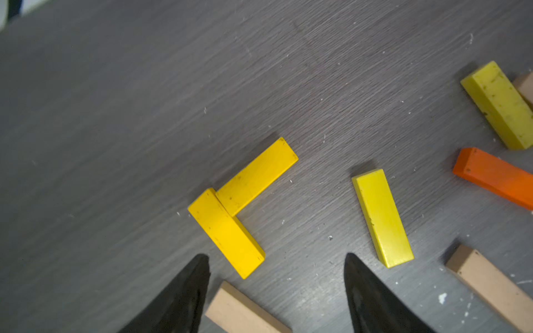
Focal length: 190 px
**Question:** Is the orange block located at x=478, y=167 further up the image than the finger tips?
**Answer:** yes

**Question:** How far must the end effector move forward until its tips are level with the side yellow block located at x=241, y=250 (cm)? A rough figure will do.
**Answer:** 6

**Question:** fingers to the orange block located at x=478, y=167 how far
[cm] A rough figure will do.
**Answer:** 23

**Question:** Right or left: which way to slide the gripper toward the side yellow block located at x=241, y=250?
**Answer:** left

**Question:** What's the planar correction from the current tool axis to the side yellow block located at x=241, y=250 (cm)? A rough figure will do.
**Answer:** left by 3 and down by 7

